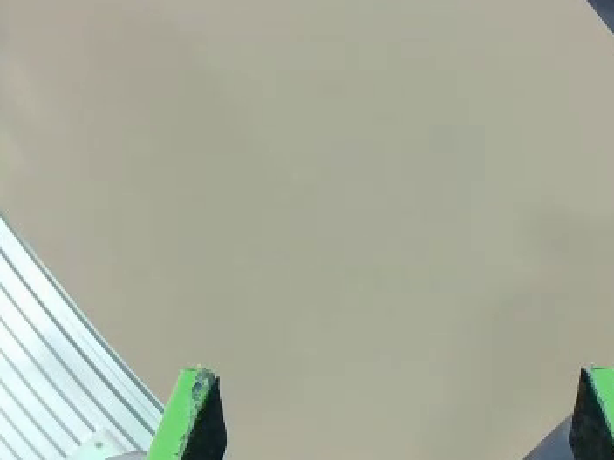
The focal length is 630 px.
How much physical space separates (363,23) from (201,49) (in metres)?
0.160

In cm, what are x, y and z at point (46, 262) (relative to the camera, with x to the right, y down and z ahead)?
(-26.2, 3.2, 59.8)

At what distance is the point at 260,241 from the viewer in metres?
0.599

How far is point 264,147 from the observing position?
596 millimetres

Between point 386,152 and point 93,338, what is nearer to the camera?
point 386,152

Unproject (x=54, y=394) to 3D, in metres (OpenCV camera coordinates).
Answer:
(-0.325, 0.209, 0.748)

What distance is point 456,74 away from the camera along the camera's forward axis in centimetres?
59.5

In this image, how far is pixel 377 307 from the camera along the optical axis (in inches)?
23.75

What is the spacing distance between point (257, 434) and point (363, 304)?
16.9cm

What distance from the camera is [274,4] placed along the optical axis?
59.0cm

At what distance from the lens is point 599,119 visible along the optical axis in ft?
1.965

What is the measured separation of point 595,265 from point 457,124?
20.7 centimetres

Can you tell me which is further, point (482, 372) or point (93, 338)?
point (93, 338)

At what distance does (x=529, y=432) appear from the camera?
0.611m

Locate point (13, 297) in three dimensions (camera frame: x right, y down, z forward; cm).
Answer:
(-37.5, 8.5, 74.3)

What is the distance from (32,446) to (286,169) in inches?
20.12

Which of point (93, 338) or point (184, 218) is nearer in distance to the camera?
point (184, 218)

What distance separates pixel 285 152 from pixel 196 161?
0.086 meters

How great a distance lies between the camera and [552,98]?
1.959ft

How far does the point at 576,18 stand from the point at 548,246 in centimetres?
24.4

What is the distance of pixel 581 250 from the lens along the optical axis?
0.604 meters
